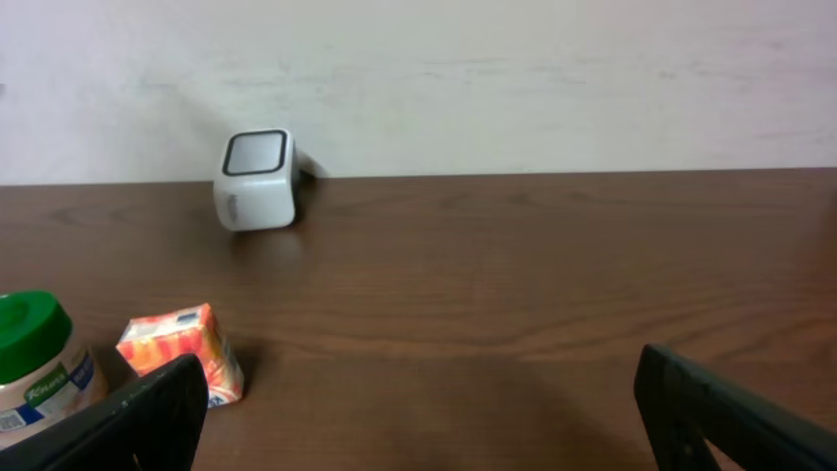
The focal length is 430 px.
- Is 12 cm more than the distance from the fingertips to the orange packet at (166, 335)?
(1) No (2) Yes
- 1
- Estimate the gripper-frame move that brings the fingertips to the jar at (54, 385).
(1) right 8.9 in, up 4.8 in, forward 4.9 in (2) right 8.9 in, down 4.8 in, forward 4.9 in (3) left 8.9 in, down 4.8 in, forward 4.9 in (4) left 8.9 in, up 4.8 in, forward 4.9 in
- 3
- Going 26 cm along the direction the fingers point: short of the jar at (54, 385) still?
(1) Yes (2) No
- 2
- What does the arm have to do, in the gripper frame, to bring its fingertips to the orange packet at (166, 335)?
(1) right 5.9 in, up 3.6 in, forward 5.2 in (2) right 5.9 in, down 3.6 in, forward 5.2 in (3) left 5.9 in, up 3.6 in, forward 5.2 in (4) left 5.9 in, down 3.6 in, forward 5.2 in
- 4
